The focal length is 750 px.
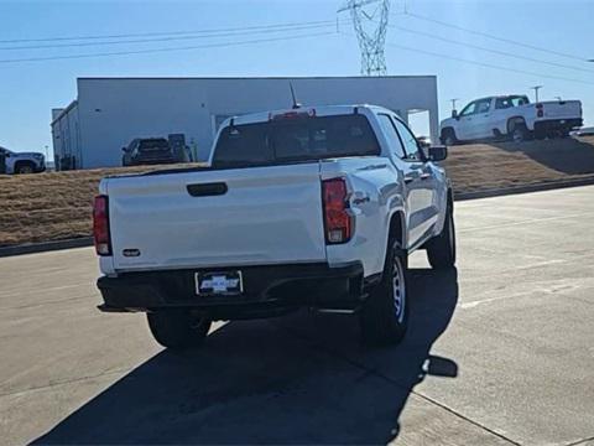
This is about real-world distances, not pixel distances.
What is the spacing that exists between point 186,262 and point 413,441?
2.05m

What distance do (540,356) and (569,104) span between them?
25571mm

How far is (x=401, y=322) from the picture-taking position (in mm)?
6069

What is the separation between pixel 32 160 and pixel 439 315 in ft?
103

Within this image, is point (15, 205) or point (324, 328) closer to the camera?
point (324, 328)

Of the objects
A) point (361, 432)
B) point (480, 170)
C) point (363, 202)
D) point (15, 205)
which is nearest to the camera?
point (361, 432)

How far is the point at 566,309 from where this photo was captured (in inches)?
266

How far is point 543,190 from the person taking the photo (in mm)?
21891

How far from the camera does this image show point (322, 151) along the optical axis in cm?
716

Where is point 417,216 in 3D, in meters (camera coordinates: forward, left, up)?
(7.47, -1.19, 0.07)

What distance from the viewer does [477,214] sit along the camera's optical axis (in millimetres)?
16259

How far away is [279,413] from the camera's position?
459 cm

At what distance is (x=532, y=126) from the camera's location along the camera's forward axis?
29.8m

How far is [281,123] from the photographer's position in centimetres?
729

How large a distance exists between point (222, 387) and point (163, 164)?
28.2 m

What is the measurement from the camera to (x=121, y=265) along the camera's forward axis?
5.36m

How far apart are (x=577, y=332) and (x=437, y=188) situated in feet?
10.3

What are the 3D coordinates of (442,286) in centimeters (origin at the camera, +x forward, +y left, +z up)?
(825, -158, -69)

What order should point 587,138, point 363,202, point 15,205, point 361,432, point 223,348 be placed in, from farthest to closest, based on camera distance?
point 587,138
point 15,205
point 223,348
point 363,202
point 361,432

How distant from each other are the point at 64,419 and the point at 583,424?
3084 millimetres

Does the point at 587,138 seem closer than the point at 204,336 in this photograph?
No

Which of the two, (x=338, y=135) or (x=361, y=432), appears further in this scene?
(x=338, y=135)

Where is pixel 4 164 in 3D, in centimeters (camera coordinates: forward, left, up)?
(3412, 1346, 271)
